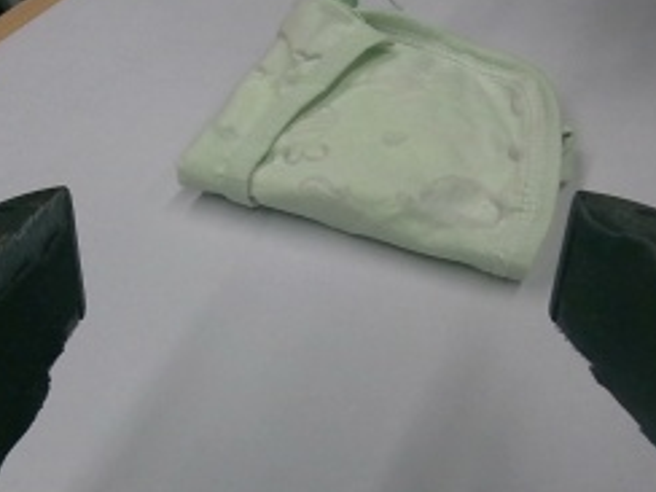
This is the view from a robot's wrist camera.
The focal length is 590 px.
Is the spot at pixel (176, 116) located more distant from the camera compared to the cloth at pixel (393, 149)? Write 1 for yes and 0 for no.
1
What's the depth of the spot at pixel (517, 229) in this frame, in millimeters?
I'd say 184 millimeters.
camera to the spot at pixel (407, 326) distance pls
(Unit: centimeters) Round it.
18 centimeters, roughly.
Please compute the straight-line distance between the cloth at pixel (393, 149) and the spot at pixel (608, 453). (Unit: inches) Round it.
4 inches or so.
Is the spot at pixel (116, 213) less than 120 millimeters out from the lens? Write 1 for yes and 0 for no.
0
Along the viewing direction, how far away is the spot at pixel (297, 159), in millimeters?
It's roughly 212 millimeters from the lens.
